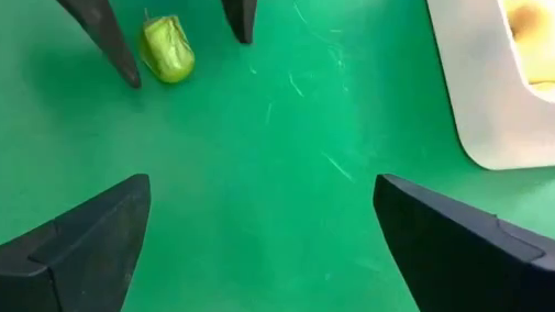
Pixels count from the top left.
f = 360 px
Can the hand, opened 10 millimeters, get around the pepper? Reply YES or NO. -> NO
